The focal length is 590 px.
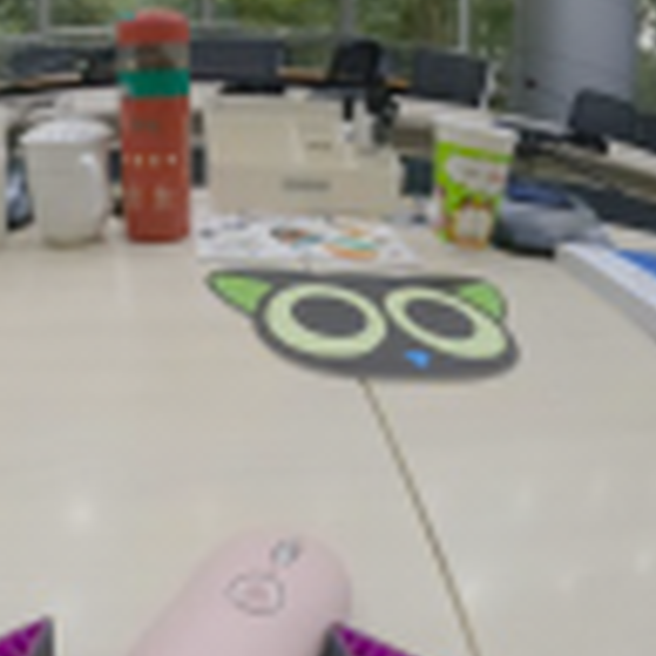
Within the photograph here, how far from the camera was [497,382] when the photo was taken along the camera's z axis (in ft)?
1.26

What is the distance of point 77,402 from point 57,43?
5.19 metres

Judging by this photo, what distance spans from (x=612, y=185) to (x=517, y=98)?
8.222ft

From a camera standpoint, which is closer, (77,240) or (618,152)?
(77,240)

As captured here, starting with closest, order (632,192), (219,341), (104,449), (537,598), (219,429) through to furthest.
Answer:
(537,598), (104,449), (219,429), (219,341), (632,192)

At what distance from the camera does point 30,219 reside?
22.38 inches

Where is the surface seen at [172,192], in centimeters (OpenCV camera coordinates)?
(-13.7, -12.7, 52.3)

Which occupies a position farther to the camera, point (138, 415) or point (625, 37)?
point (625, 37)

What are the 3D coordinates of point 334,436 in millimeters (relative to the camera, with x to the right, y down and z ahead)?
(4, 56, 310)

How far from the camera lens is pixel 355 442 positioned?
30.6cm

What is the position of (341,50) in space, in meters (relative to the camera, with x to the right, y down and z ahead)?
(0.138, -1.436, 2.837)

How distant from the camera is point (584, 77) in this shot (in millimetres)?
3655

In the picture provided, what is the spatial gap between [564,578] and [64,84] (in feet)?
11.29

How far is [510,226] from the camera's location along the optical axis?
646 millimetres

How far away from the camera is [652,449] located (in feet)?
1.12

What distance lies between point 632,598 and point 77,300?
41.2 centimetres

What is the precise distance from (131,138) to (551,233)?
1.532 feet

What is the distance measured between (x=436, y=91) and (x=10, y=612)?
346.4 cm

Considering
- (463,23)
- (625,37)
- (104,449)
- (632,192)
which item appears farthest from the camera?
(463,23)

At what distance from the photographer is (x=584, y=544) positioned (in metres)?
0.26

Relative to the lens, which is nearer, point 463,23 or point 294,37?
point 294,37

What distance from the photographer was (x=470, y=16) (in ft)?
17.14

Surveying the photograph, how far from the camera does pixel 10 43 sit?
4.14 m
